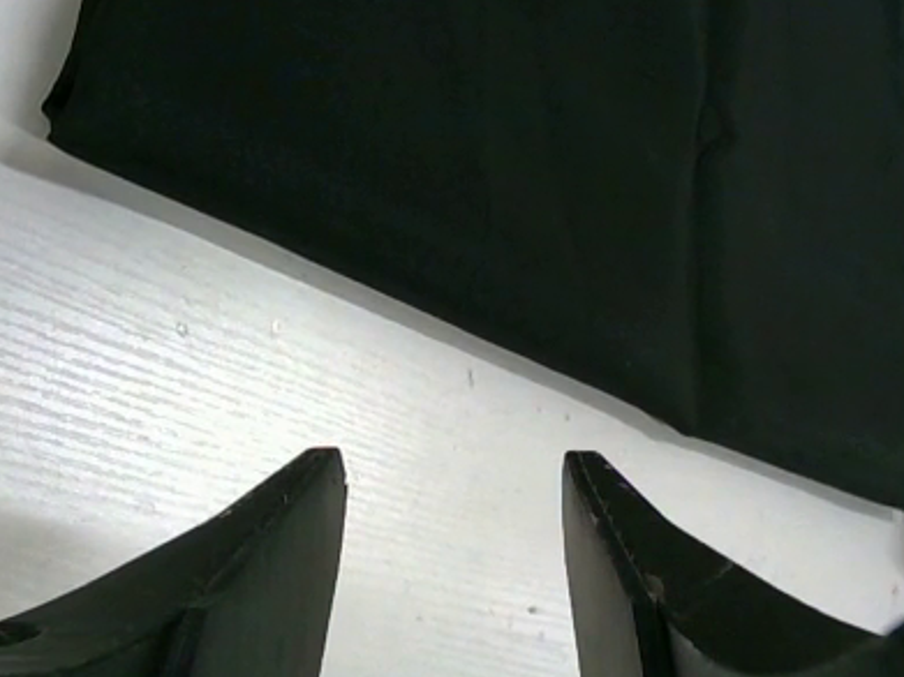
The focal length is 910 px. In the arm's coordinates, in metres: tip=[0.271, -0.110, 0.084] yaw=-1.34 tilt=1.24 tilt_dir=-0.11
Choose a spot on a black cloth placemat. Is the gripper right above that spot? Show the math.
Black cloth placemat: pixel (519, 107)
Going straight down, the gripper lands at: (228, 498)
Error right in the picture: about 0.077 m
Error up in the picture: about 0.119 m
Picture right, in the arm's axes = (cos(yaw), sin(yaw)) = (cos(-1.34), sin(-1.34)) = (0.229, -0.973)
Picture up, in the arm's axes = (-sin(yaw), cos(yaw)) = (0.973, 0.229)
Move = error right * picture right + error up * picture up = 0.077 * (0.229, -0.973) + 0.119 * (0.973, 0.229) = (0.133, -0.048) m
New position = tip + move = (0.271, -0.110) + (0.133, -0.048) = (0.404, -0.158) m
Length of the move = sqrt(0.133^2 + (-0.048)^2) = 0.141 m
Lined up (within 0.02 m)? 0.141 >= 0.02, so no
